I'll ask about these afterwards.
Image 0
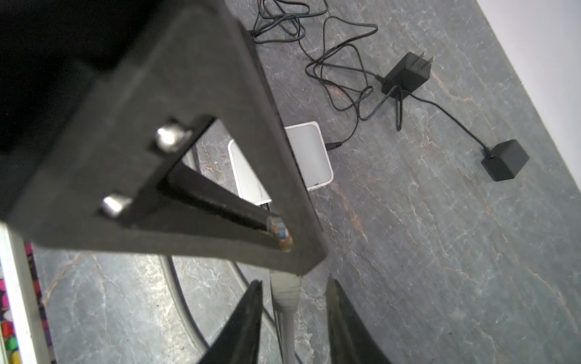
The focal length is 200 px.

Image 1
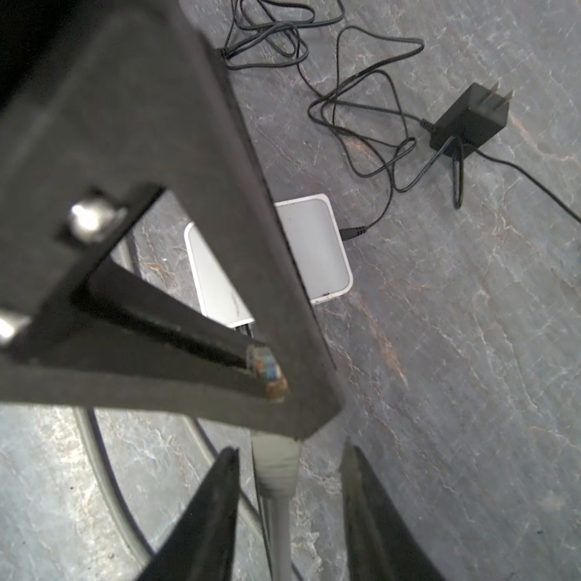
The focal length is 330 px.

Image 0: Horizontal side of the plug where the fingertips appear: left
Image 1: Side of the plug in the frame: right.
